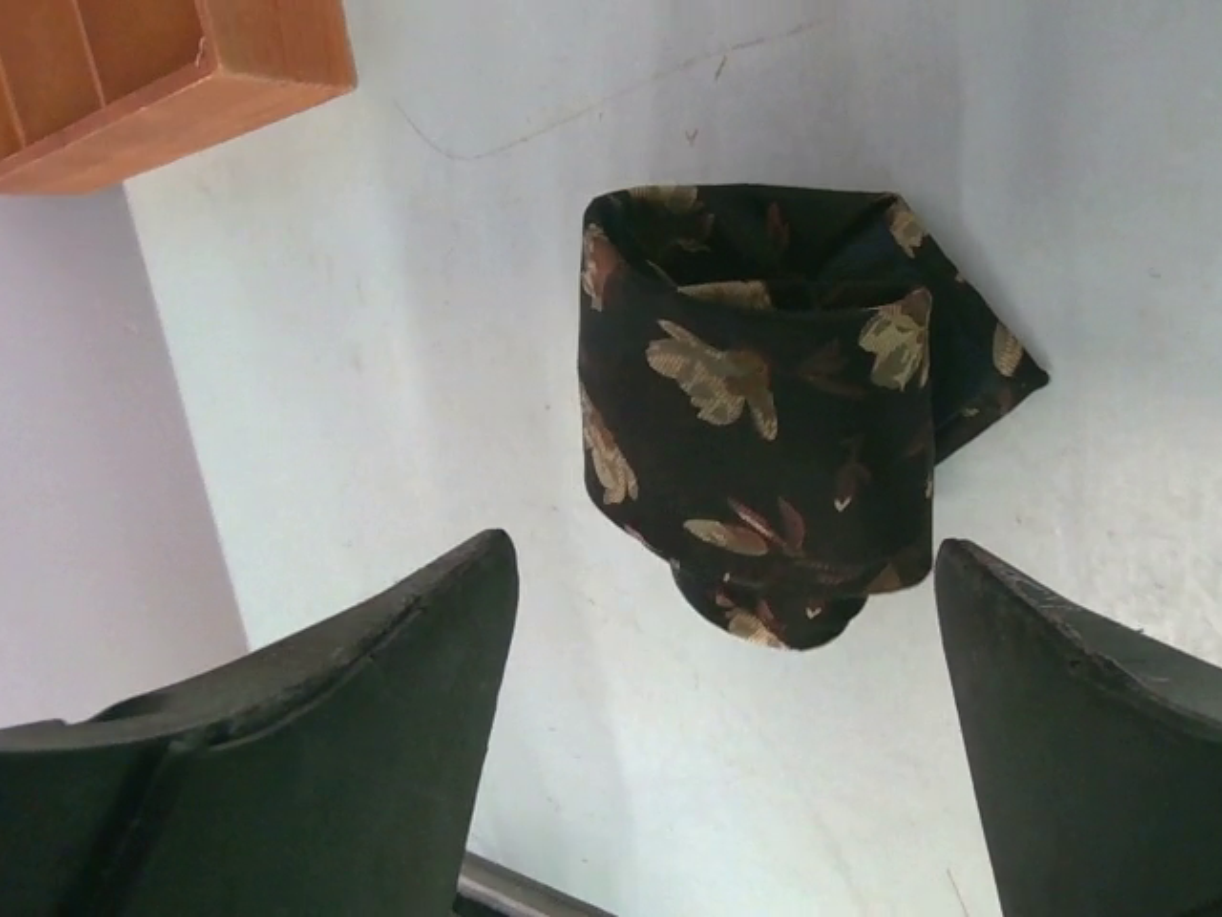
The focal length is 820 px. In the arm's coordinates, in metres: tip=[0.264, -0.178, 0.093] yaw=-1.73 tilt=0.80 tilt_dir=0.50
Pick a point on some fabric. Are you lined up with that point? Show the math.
Fabric: pixel (800, 362)
Going straight down, the gripper lands at: (794, 511)
Gap right in the picture ≈ 0.004 m
Gap up in the picture ≈ 0.033 m
Picture right, in the arm's axes = (cos(yaw), sin(yaw)) = (cos(-1.73), sin(-1.73)) = (-0.159, -0.987)
Picture up, in the arm's axes = (-sin(yaw), cos(yaw)) = (0.987, -0.159)
Move = gap right · picture right + gap up · picture up = 0.004 · (-0.159, -0.987) + 0.033 · (0.987, -0.159) = (0.032, -0.009) m
Goal = tip + move = (0.264, -0.178) + (0.032, -0.009) = (0.296, -0.187) m
Length of the move = √(0.032² + (-0.009)²) = 0.033 m
Lined up (within 0.02 m)? 0.033 ≥ 0.02, so no
